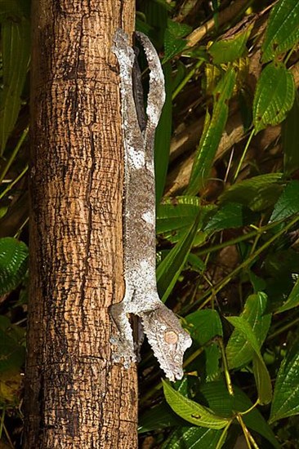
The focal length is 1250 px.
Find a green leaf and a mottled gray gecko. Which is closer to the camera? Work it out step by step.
Green leaf: at (162, 136), depth ≈ 88.6 cm
Mottled gray gecko: at (141, 223), depth ≈ 74.1 cm
Comparison: 74.1 < 88.6
Answer: mottled gray gecko
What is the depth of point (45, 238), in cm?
70.1
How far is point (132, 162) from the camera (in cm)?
74.1
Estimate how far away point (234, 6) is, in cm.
100.8
